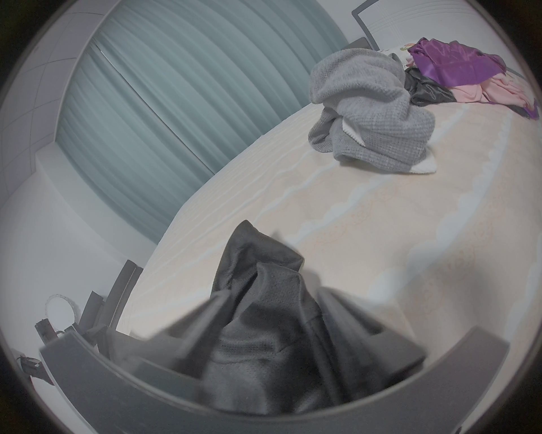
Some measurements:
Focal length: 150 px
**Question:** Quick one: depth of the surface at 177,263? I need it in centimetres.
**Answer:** 30.5

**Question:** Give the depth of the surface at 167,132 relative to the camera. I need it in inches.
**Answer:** 41.1

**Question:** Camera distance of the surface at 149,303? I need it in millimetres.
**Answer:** 275

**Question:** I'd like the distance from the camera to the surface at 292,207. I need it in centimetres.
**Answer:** 17.2

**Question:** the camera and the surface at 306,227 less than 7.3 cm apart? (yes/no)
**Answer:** no

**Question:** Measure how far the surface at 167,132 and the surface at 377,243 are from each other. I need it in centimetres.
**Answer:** 159.9

